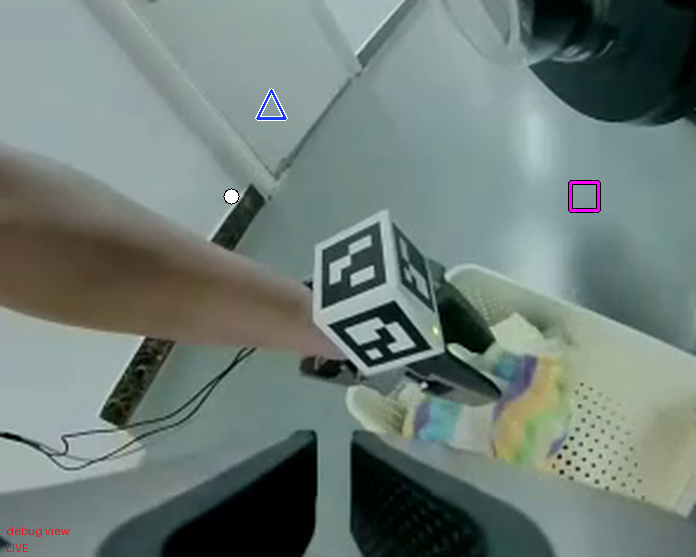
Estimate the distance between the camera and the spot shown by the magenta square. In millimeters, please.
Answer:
634 mm.
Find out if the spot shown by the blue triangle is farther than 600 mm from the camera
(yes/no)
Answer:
Yes.
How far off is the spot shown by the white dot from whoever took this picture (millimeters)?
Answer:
1226 mm.
